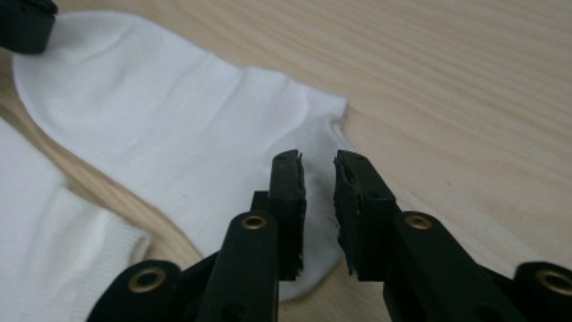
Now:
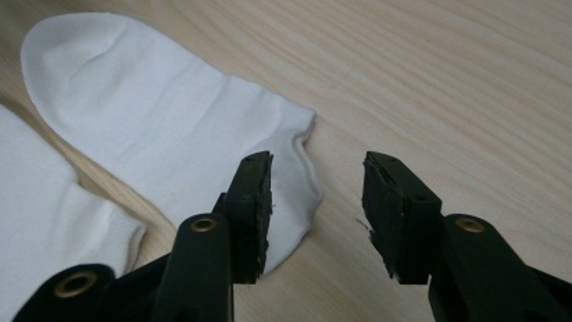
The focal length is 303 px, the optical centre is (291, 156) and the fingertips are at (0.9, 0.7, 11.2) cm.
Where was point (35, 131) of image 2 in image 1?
[20, 134]
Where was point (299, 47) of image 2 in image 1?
[320, 40]
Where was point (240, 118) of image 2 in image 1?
[263, 109]
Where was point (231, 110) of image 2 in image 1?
[251, 102]
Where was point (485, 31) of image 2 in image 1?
[514, 19]
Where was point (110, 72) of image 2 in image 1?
[112, 70]
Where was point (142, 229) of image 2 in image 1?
[146, 240]
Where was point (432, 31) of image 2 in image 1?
[458, 21]
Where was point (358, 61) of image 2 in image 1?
[386, 51]
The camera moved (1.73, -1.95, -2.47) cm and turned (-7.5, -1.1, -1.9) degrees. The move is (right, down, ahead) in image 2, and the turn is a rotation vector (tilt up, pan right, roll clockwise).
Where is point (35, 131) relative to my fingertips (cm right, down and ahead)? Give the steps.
In image 1: (20, 134)
Lens distortion: small
Without the rotation = (20, 134) rotated by (7.5, 1.1, 1.9) degrees = (27, 85)
Parallax in y = 85 - 131 = -46 px
Pixels from centre = 85 - 156 = -71 px
Depth = (focal length * move down - pixels from centre * move ahead) / parallax = (303 * (-1.95) - (-71) * (-2.47)) / (-46) = (-590.85 - 175.37) / (-46) = -766.22 / (-46) = 16.7 cm
Right of the camera: about -14.3 cm
Down from the camera: about -1.4 cm
Offset = (right, down, depth) - fingertips = (-14.3, -1.4, 16.7) - (0.9, 0.7, 11.2) = (-15.2, -2.1, 5.5) cm
Between the fingers? no
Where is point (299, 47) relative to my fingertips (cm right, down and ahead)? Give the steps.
In image 1: (320, 40)
Lens distortion: small
Without the rotation = (320, 40) rotated by (7.5, 1.1, 1.9) degrees = (333, -7)
Parallax in y = -7 - 47 = -54 px
Pixels from centre = -7 - 156 = -163 px
Depth = (focal length * move down - pixels from centre * move ahead) / parallax = (303 * (-1.95) - (-163) * (-2.47)) / (-54) = (-590.85 - 402.61) / (-54) = -993.46 / (-54) = 18.4 cm
Right of the camera = (x - centre x) * depth / focal length = (299 - 291) * 18.4 / 303 = 0.5 cm
Down from the camera = (y - centre y) * depth / focal length = (47 - 156) * 18.4 / 303 = -6.6 cm
Offset = (right, down, depth) - fingertips = (0.5, -6.6, 18.4) - (0.9, 0.7, 11.2) = (-0.4, -7.3, 7.2) cm
Between the fingers? no
